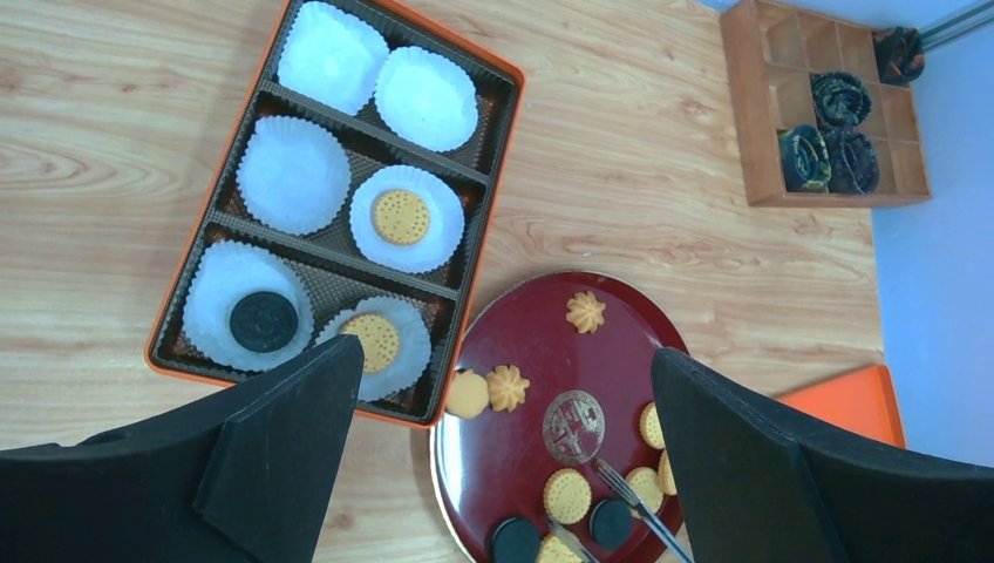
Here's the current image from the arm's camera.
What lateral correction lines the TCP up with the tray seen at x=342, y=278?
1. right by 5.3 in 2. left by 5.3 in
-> 2
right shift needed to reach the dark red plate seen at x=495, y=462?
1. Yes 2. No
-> 2
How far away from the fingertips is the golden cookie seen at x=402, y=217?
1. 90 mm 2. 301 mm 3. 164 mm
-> 2
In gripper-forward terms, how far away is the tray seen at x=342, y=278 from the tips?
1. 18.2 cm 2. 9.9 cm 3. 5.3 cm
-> 1
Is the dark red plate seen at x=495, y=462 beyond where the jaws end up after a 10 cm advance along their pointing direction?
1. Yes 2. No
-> 2
